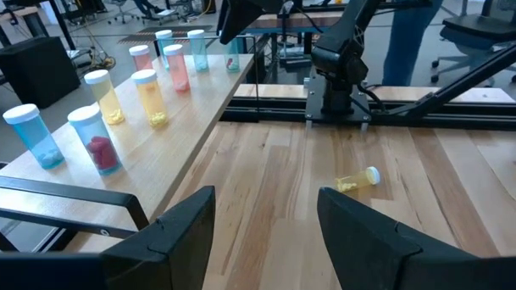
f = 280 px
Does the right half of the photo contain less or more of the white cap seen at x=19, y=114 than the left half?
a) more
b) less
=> b
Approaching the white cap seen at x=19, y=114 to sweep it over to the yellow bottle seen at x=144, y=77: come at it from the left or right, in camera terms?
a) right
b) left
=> b
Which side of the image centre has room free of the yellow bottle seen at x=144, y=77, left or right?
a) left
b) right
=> b
